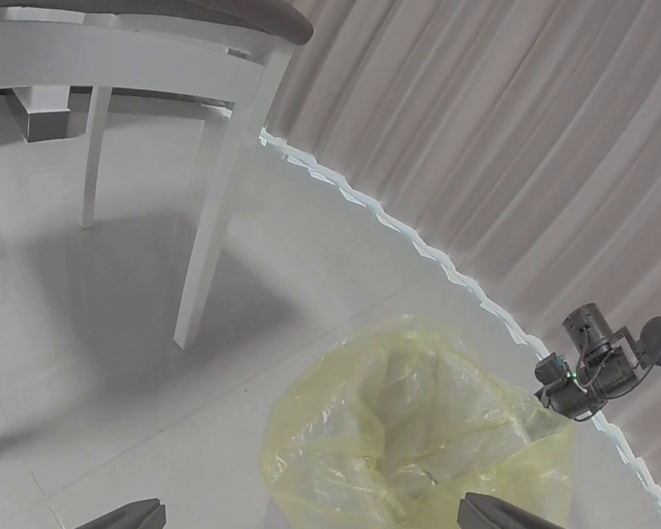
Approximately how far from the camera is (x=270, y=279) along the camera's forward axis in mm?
708

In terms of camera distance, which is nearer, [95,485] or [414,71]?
[95,485]

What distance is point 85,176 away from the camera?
508 millimetres

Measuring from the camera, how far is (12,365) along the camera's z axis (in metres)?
0.287

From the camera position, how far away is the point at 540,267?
119.5 centimetres

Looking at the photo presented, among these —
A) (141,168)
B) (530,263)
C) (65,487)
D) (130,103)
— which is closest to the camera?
(65,487)

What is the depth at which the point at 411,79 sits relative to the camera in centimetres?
136.6

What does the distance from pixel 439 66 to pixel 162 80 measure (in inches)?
57.06

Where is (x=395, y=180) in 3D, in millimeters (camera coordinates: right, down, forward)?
(294, -388, 1495)

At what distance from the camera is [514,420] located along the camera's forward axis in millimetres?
282

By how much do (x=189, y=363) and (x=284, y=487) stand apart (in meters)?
0.353

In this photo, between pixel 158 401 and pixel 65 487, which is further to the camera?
pixel 158 401

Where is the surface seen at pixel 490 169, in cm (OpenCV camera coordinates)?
(64.2, -40.1, 126.2)

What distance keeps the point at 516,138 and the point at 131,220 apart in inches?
53.02

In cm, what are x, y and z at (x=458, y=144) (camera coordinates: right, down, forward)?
(53.9, -52.2, 133.8)

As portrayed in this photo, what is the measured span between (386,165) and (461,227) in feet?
1.449

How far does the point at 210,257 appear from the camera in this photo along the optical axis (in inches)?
15.17

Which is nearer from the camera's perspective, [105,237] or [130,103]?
[105,237]

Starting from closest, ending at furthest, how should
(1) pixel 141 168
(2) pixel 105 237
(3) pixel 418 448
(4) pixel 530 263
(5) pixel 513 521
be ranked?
1. (5) pixel 513 521
2. (3) pixel 418 448
3. (2) pixel 105 237
4. (1) pixel 141 168
5. (4) pixel 530 263

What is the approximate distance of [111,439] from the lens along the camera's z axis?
0.289 m

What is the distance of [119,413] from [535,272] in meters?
1.419

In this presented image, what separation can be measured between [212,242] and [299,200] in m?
0.859

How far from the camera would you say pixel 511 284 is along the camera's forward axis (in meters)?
1.268
